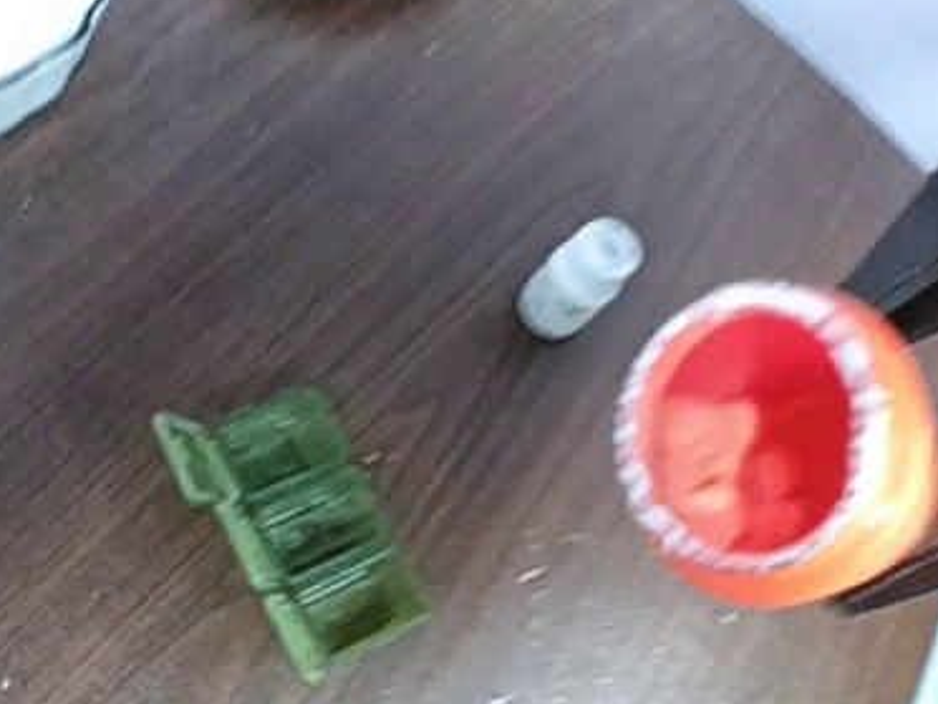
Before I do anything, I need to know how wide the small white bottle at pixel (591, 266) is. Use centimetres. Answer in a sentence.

The real width of the small white bottle at pixel (591, 266) is roughly 2.8 centimetres.

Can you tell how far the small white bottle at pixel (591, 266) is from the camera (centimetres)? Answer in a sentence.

The small white bottle at pixel (591, 266) lies at roughly 31.6 centimetres from the camera.

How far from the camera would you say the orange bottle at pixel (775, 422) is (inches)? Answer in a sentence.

Along the camera's viewing axis, the orange bottle at pixel (775, 422) is 4.8 inches out.

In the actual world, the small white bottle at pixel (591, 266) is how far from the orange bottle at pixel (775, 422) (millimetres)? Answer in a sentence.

The straight-line distance between the small white bottle at pixel (591, 266) and the orange bottle at pixel (775, 422) is 198 millimetres.

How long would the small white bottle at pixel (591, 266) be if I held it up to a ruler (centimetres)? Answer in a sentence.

At full length, the small white bottle at pixel (591, 266) measures close to 5.9 centimetres.

